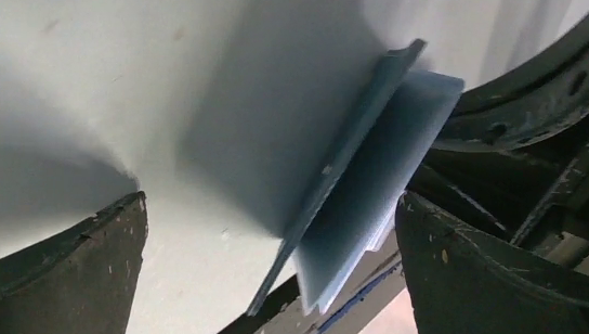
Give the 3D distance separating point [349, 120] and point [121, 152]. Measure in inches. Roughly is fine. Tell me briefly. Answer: 4 inches or so.
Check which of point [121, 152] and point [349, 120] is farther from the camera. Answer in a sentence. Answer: The farther one is point [349, 120].
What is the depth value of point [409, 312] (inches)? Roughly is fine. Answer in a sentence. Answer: Point [409, 312] sits about 20 inches away.
